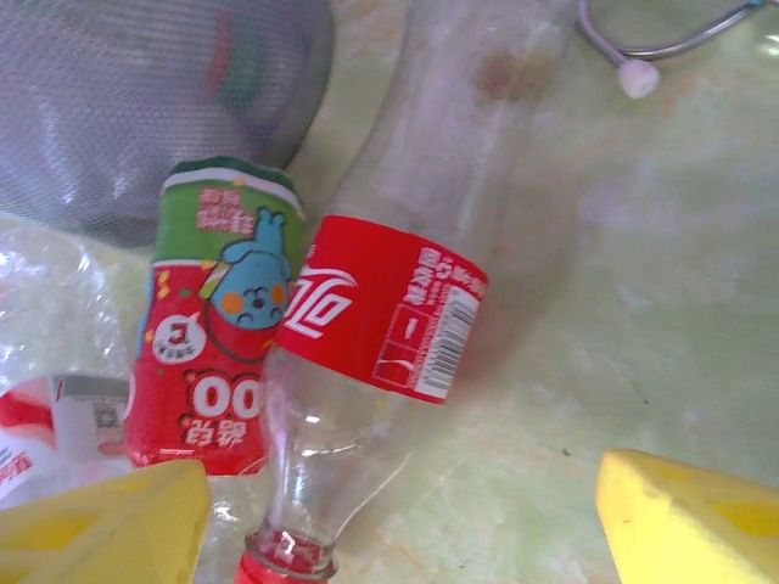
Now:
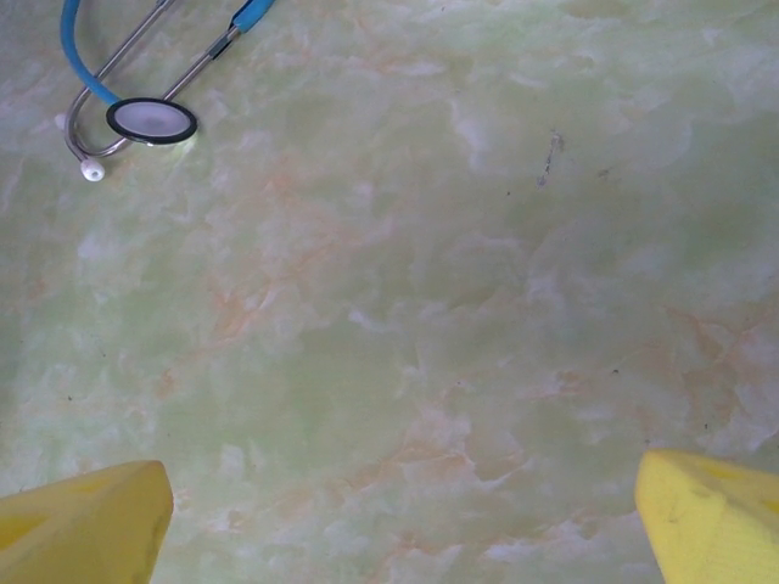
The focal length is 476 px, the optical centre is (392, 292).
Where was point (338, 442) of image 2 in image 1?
out of view
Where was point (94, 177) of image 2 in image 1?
[639, 93]
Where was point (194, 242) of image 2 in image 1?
out of view
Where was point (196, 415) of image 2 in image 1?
out of view
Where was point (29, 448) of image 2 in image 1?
[480, 504]
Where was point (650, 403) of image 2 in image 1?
out of view
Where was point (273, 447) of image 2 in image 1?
out of view
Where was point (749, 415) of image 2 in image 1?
out of view
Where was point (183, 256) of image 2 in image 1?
out of view
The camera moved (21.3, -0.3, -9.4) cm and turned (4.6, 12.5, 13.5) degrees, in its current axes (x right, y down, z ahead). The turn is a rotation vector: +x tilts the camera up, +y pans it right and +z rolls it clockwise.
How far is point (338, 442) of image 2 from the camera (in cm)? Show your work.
Same point in image 1: out of view, so can't triangulate
Estimated depth ≈ 20.4 cm
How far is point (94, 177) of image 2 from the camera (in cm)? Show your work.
Same point in image 1: (639, 93)
Lens distortion: small
With the camera's turn undone = (639, 93) rotated by (-4.6, -12.5, -13.5) degrees = (472, 114)
Disparity in x = 472 − 94 = 378 px
Pixels from centre = 472 − 392 = 80 px
Depth = (focal length × move right − pixels from centre × move ahead) / disparity = (476 × 21.3 − 80 × (-9.4)) / 378 = (10138.8 − (-752)) / 378 = 10890.8 / 378 = 28.8 cm
